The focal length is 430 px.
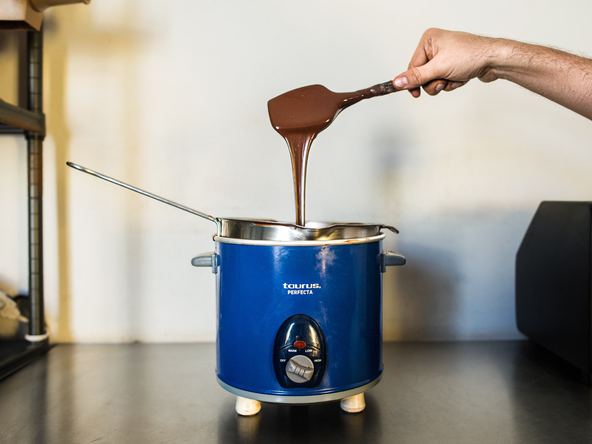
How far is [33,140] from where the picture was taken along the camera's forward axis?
45.8 inches

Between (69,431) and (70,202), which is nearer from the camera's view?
(69,431)

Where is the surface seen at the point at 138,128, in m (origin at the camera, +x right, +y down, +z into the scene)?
(-0.45, -0.27, 1.23)

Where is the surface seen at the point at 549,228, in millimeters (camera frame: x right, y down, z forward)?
(647, 15, 1107)

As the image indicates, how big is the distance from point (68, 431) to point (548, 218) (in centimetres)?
117

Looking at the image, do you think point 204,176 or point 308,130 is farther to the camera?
point 204,176

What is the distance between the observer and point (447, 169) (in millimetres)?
1269

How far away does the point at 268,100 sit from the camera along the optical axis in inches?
49.0

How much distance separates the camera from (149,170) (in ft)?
4.05

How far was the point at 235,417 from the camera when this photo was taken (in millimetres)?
828

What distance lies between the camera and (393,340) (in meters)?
1.29

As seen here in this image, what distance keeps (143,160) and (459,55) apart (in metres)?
0.86

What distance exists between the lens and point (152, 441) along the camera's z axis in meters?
0.73

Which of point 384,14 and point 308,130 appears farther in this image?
point 384,14

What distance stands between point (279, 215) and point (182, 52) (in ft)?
1.76

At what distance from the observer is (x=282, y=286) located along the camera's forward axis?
73 cm

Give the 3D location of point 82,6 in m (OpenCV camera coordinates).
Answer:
(-0.60, -0.60, 1.21)

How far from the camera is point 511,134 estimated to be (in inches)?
50.3

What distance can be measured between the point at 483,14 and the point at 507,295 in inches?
32.4

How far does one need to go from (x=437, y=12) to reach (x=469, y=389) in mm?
1009

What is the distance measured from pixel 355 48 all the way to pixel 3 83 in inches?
38.9
